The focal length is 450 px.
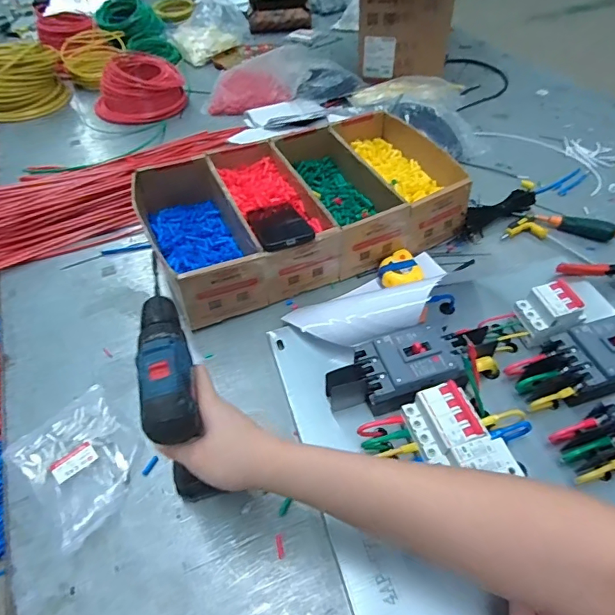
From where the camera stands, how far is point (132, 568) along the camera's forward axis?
1.556 feet

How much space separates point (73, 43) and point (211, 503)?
1.461 m

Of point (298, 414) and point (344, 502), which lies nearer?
point (344, 502)

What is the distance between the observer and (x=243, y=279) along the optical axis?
25.99 inches

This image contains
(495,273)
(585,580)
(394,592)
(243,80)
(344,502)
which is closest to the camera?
(585,580)

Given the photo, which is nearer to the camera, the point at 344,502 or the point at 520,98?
the point at 344,502

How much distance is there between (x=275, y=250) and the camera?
650 millimetres

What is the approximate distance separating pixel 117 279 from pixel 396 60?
987 millimetres

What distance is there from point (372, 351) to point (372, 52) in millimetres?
1015

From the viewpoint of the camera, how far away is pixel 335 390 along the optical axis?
56.9 cm

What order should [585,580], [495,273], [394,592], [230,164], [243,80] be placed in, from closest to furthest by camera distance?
1. [585,580]
2. [394,592]
3. [495,273]
4. [230,164]
5. [243,80]

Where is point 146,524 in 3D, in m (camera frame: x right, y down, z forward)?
(-0.181, 0.245, 0.503)

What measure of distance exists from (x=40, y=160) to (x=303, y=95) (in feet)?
2.201

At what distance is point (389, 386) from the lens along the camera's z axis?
1.753 ft

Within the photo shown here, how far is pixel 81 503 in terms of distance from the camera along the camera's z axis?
0.510m

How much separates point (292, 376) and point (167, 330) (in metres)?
0.235

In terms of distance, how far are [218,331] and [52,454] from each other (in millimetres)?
268

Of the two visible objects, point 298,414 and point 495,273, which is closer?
point 298,414

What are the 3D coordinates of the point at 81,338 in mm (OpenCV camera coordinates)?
(-358, 49, 706)

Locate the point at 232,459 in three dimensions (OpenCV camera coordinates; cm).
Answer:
(-6.6, 13.3, 39.0)

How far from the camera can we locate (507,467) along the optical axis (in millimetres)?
468

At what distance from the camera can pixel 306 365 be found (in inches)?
24.90

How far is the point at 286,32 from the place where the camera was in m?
1.654
